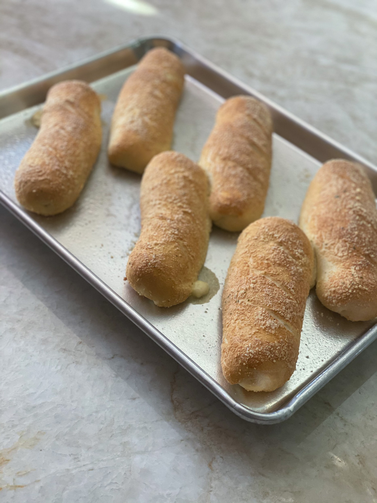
To fit around the breadstick at (265,304), the fingers should spread 56 mm.
From the viewpoint of this photo, the breadstick at (265,304) is 518 mm away.
